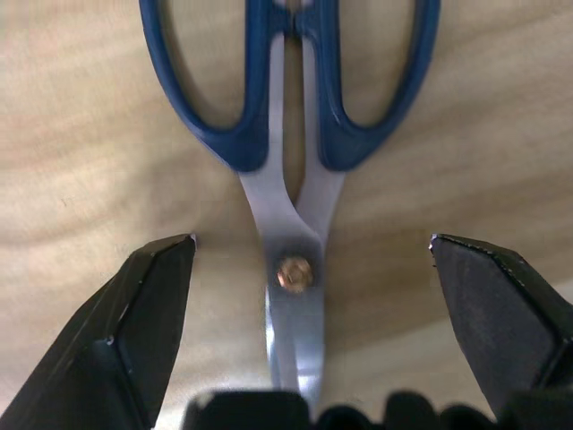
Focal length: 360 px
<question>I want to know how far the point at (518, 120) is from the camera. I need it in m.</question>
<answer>Roughly 0.110 m</answer>
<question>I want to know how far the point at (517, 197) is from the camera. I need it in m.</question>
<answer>Roughly 0.113 m</answer>
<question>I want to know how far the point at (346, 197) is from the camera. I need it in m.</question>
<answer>Roughly 0.108 m</answer>
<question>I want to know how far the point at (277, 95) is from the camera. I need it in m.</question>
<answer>Roughly 0.097 m</answer>
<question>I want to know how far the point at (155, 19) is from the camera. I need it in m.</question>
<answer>Roughly 0.093 m</answer>
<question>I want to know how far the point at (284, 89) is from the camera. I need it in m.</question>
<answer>Roughly 0.100 m</answer>
